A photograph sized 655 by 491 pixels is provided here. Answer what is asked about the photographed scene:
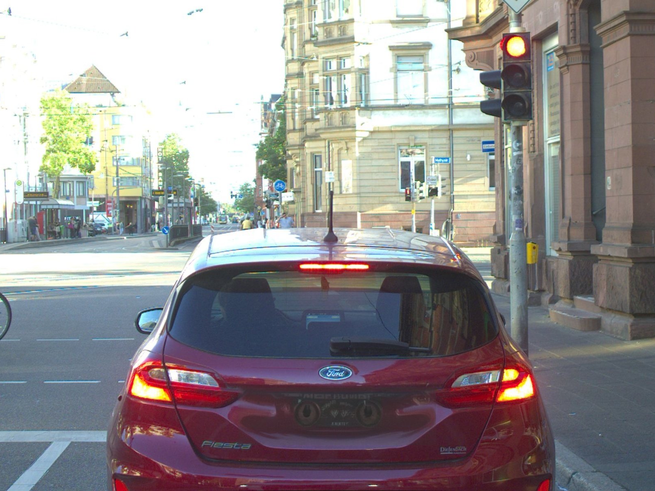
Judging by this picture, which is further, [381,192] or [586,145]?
[381,192]

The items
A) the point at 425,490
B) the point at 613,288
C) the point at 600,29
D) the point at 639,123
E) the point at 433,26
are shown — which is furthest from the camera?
the point at 433,26

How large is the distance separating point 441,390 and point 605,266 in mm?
13343

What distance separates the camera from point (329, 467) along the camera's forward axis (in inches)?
191

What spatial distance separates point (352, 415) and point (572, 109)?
14.1 metres

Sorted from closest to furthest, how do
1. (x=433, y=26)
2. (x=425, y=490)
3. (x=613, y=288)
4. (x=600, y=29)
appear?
1. (x=425, y=490)
2. (x=613, y=288)
3. (x=600, y=29)
4. (x=433, y=26)

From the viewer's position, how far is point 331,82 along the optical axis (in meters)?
64.2

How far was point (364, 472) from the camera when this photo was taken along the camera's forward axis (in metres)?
4.84

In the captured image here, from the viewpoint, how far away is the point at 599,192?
18.0 meters

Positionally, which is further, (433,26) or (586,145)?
(433,26)

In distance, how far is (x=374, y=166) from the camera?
63531 mm

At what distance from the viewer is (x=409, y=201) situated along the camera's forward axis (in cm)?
6348

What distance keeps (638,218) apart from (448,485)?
10988mm

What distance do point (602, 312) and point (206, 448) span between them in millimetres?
12714

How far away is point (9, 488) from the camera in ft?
26.1

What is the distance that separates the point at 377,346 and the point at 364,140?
193 ft

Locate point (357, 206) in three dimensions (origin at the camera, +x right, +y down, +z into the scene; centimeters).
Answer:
(137, -180, 6401)

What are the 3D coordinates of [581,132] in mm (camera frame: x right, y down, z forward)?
(3303, -1458, 18190)

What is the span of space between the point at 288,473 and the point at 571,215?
1421 centimetres

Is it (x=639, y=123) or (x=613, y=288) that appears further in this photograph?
(x=613, y=288)

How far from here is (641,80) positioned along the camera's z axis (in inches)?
598

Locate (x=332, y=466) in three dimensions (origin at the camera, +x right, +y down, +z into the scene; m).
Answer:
(0.02, 0.76, 4.87)

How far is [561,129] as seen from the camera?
2046 cm
